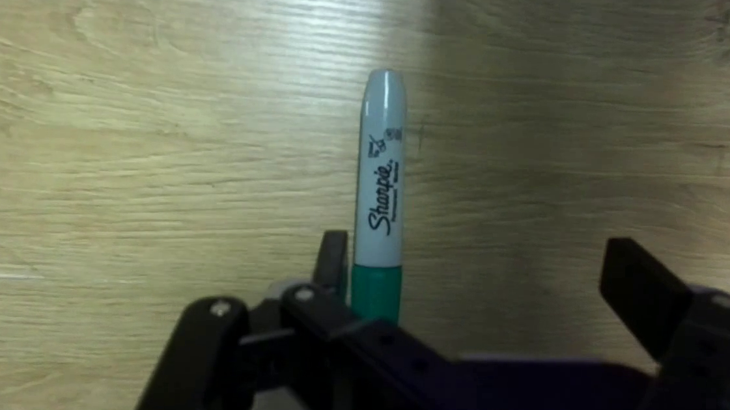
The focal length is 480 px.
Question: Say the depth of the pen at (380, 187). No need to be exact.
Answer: Close to 8 inches.

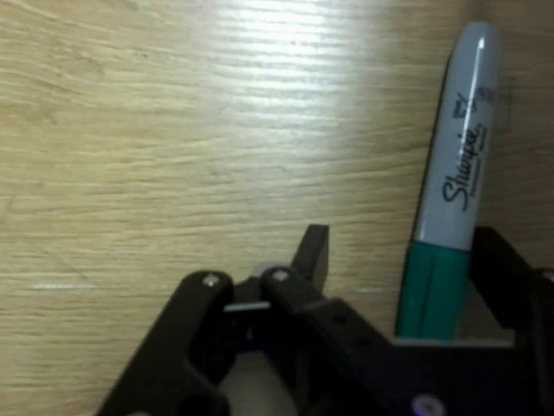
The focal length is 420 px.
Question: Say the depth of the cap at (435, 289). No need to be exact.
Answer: Close to 6 inches.

